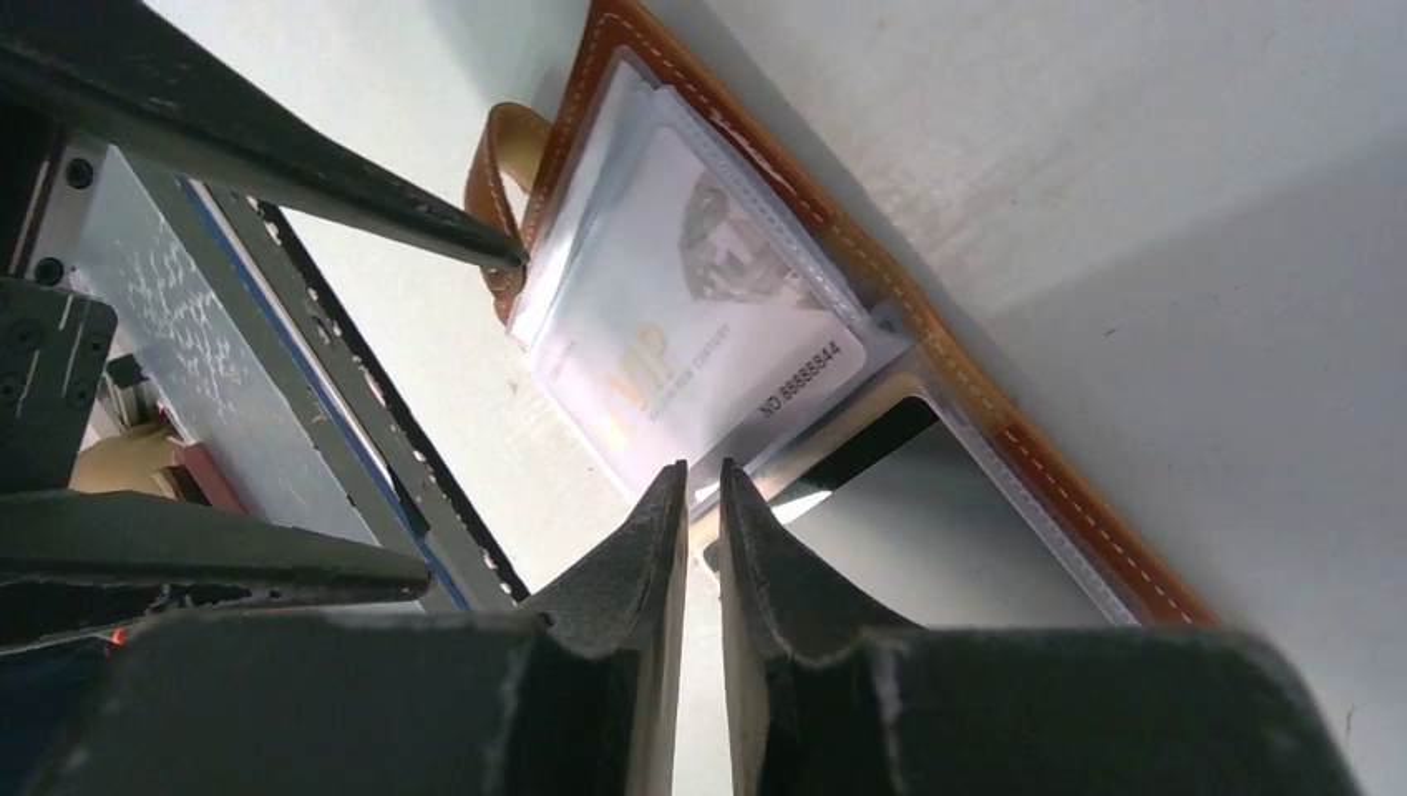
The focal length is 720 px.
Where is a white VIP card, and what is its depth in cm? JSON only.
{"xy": [691, 349], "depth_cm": 14.2}
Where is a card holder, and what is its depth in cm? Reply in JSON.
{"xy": [530, 148], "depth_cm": 15.0}
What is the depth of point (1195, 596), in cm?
11.0
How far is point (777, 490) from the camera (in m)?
0.151
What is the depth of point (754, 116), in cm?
12.2
